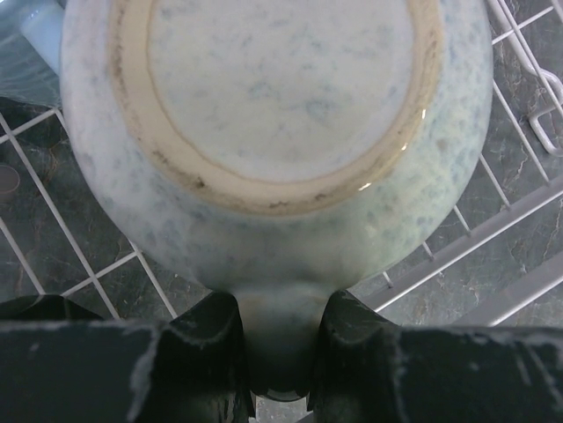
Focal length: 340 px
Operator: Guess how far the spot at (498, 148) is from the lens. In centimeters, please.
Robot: 23.3 centimeters
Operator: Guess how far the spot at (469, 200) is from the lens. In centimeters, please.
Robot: 23.2 centimeters
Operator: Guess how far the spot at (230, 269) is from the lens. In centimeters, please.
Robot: 6.3 centimeters
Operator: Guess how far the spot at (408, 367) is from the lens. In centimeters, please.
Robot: 3.2 centimeters
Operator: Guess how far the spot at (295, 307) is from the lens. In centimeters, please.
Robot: 6.9 centimeters
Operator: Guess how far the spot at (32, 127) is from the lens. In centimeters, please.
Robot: 21.5 centimeters
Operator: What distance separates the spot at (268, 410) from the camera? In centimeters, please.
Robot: 22.4 centimeters
